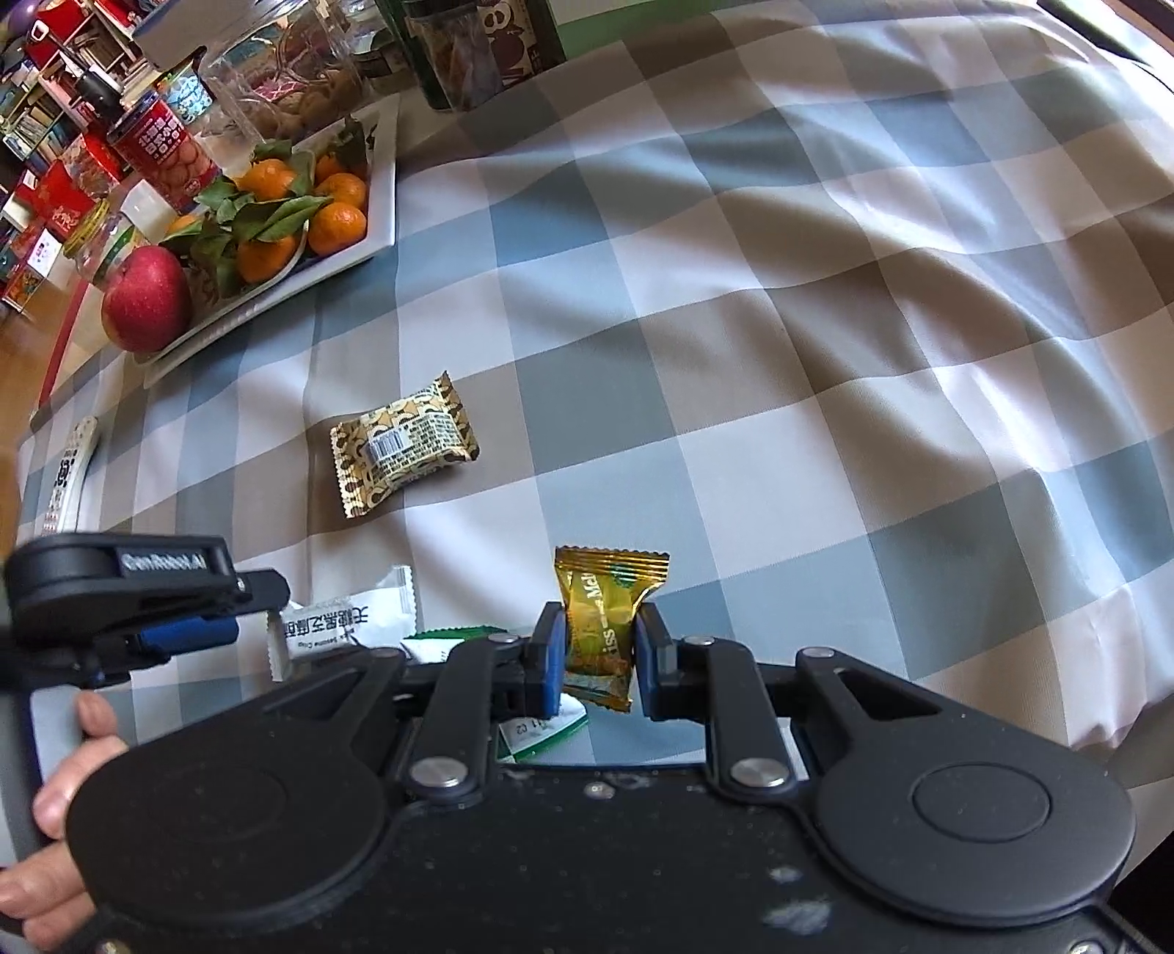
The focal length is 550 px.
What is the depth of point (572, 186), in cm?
29.2
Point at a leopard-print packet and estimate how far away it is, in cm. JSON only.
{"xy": [399, 444], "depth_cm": 23.7}
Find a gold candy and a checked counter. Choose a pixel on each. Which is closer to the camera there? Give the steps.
Gold candy: at (604, 624), depth ≈ 13.9 cm
Checked counter: at (806, 368), depth ≈ 23.1 cm
Comparison: 13.9 < 23.1
Closer to the camera: gold candy
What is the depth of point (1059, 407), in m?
0.197
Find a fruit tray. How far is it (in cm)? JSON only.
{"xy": [387, 220], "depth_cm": 29.8}
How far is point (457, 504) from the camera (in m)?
0.244
